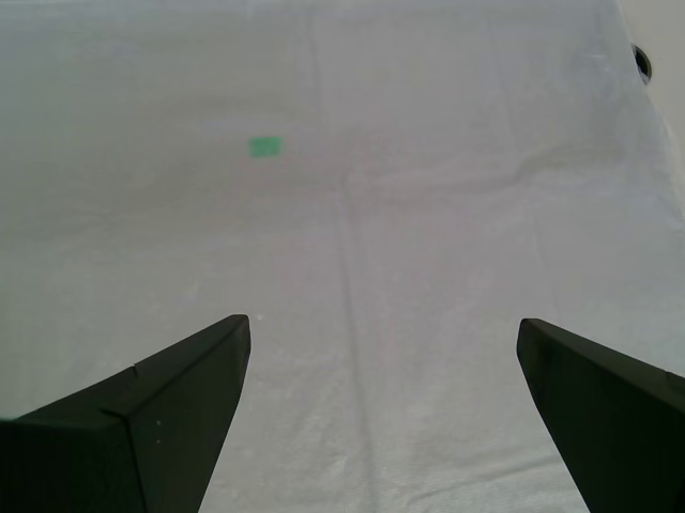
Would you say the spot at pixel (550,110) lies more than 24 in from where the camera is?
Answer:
no
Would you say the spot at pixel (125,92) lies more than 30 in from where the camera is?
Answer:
no
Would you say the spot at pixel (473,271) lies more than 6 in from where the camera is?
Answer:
yes
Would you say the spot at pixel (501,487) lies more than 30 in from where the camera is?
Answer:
no
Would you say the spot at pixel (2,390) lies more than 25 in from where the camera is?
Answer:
no
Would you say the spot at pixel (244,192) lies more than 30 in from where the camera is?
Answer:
no
